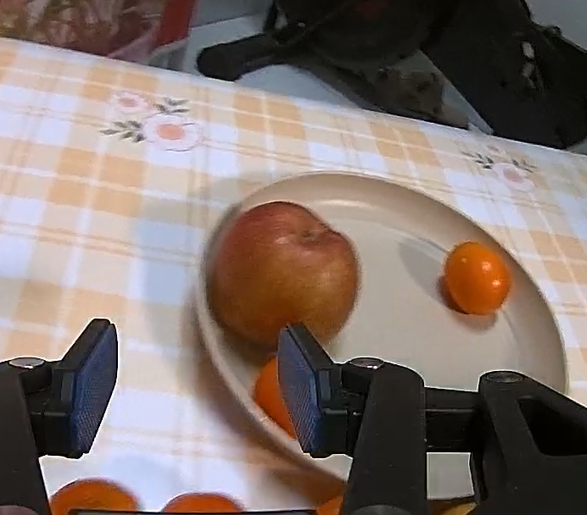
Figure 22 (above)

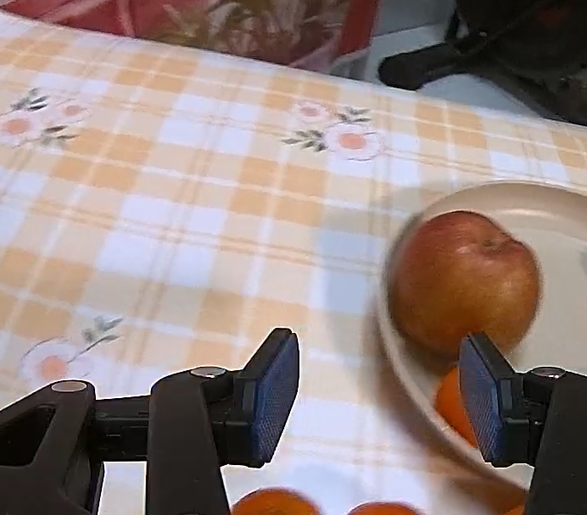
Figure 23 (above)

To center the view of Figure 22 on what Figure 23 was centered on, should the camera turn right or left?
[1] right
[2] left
[2]
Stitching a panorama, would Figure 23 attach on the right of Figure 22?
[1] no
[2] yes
[1]
